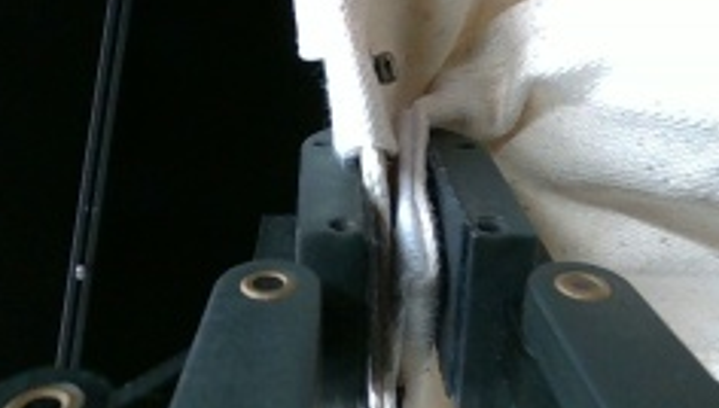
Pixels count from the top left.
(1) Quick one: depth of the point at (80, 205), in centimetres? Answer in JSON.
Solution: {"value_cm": 111.0}
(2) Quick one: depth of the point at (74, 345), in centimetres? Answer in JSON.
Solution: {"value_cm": 113.2}
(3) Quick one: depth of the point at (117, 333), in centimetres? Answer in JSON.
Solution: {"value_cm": 116.5}
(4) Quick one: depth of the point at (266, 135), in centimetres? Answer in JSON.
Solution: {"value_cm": 122.7}
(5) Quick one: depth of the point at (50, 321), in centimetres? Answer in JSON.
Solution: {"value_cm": 112.4}
